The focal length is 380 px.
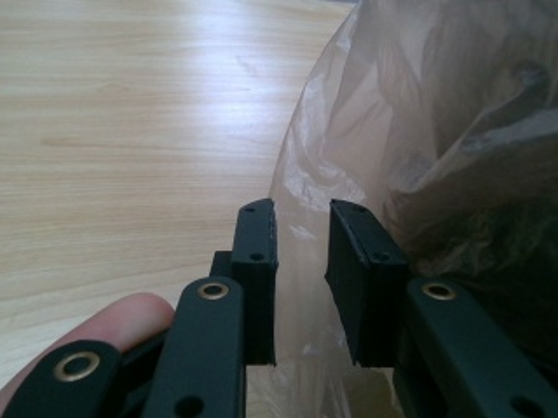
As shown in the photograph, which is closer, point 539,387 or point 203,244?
point 539,387

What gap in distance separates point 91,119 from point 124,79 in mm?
52

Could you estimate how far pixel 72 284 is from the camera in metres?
0.172

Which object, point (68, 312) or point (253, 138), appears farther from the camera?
point (253, 138)

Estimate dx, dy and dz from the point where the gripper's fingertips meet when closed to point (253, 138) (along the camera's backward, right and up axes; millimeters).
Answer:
(-150, -24, 57)

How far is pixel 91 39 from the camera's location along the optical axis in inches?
12.07

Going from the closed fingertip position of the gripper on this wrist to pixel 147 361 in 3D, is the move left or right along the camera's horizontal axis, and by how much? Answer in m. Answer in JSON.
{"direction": "left", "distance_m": 0.029}

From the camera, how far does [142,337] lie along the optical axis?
68 mm

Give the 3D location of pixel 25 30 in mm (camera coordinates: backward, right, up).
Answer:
(-297, -205, 144)

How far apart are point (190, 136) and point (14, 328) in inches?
5.82

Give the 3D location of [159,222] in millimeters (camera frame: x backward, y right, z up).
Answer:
(-203, -65, -7)

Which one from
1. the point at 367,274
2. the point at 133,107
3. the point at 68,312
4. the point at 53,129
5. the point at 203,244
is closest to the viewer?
the point at 367,274

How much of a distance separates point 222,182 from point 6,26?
0.234 meters

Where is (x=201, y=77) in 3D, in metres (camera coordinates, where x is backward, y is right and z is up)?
(-0.300, -0.062, 0.105)

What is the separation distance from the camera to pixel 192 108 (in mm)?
272

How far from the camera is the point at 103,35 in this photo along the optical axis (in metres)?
0.313

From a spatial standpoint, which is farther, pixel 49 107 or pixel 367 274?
pixel 49 107

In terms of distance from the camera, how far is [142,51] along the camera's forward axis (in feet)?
1.011

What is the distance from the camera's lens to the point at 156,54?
309 millimetres

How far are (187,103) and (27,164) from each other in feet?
0.368

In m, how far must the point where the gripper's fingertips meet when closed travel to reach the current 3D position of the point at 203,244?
0.099

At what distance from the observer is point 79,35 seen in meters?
0.307

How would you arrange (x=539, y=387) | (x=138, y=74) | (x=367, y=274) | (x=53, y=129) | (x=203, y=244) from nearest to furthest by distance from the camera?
1. (x=539, y=387)
2. (x=367, y=274)
3. (x=203, y=244)
4. (x=53, y=129)
5. (x=138, y=74)

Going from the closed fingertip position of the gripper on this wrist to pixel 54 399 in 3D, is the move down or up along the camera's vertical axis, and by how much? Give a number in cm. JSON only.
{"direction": "down", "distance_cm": 1.8}

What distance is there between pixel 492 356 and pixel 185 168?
0.669 feet

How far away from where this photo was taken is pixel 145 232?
0.198 metres

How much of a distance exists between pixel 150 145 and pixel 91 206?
0.058m
